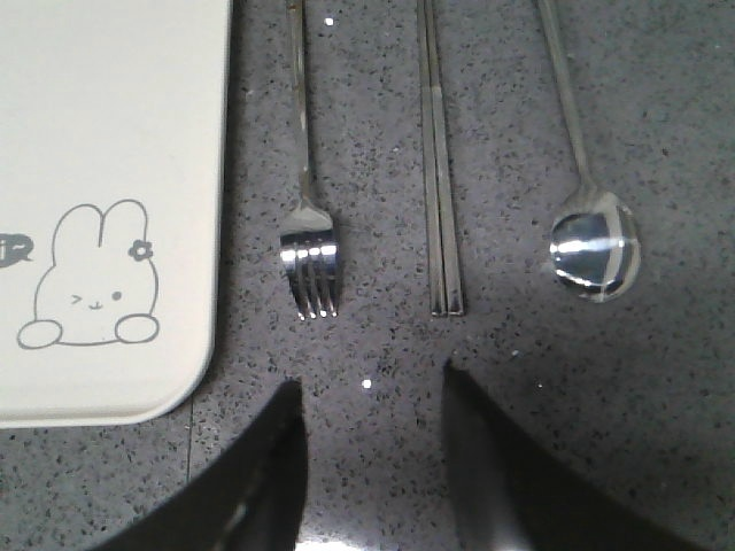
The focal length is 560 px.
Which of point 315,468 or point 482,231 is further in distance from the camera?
point 482,231

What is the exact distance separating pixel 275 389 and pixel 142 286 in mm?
80

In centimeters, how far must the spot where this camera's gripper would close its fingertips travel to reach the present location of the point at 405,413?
12.2

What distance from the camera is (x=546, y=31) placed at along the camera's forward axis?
280 millimetres

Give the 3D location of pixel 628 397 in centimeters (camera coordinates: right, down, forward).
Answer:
(10.5, 5.4, 22.6)

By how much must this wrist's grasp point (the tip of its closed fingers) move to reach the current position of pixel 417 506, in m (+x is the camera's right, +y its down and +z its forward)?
(0.018, 0.064, 0.106)

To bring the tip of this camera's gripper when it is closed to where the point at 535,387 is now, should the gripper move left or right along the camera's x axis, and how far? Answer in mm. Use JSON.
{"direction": "right", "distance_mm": 67}

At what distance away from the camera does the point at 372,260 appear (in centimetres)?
25.6

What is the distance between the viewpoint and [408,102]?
0.280 m

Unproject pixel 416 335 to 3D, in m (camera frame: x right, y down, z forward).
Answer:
(0.023, 0.032, 0.243)

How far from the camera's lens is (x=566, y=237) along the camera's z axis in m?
0.247

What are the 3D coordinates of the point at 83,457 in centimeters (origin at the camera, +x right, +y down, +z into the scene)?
(-11.9, 8.2, 24.1)

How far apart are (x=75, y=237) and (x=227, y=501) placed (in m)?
0.242

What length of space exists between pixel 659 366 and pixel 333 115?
0.605ft

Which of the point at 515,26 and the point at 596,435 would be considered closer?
the point at 596,435

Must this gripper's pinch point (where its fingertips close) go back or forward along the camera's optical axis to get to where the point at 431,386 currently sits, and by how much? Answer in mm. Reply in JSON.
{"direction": "forward", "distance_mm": 119}

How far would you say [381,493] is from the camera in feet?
0.739

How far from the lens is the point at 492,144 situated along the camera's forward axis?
0.268 m

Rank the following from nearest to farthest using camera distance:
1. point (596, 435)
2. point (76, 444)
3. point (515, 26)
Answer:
point (596, 435)
point (76, 444)
point (515, 26)

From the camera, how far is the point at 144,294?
26.1cm

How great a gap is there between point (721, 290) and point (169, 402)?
9.05 inches

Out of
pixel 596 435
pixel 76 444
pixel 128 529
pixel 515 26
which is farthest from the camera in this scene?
pixel 515 26

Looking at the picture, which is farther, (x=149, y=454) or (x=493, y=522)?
(x=149, y=454)

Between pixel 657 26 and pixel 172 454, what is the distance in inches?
11.71

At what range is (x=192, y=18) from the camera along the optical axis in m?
0.310

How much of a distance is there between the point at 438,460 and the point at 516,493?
0.162 meters

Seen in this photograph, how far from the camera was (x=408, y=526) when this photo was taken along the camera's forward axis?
22.0 centimetres
